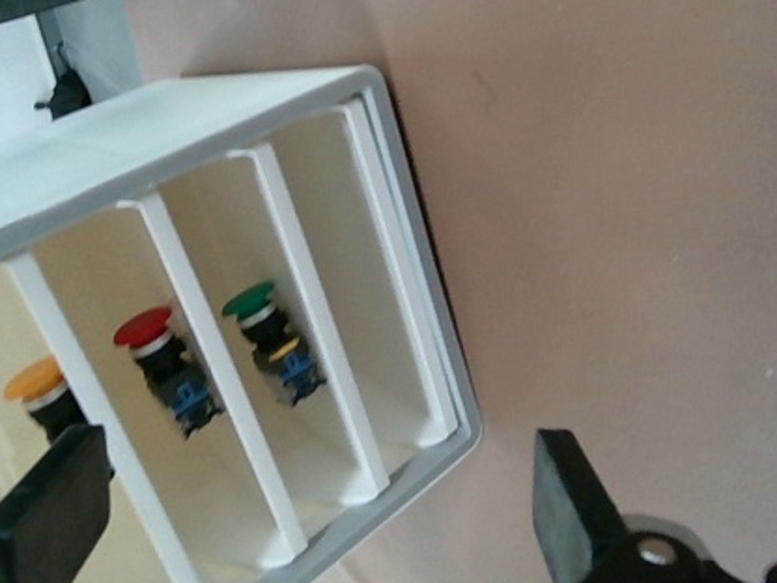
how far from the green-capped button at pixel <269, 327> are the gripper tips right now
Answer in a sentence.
The distance from the fingertips to the green-capped button at pixel <269, 327> is 31.3 cm.
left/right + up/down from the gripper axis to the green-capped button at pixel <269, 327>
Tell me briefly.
Shift 5.3 cm left and 5.1 cm down.
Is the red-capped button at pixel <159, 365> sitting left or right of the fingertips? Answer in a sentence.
Relative to the gripper, the red-capped button at pixel <159, 365> is on the left.
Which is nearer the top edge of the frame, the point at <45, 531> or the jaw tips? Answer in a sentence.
The jaw tips are closer to the top edge than the point at <45, 531>.
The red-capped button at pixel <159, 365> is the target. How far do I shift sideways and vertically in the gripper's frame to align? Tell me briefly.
It's 11.7 cm left and 6.7 cm down.
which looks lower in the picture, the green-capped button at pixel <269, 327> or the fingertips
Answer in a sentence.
In the picture, the fingertips appear lower than the green-capped button at pixel <269, 327>.
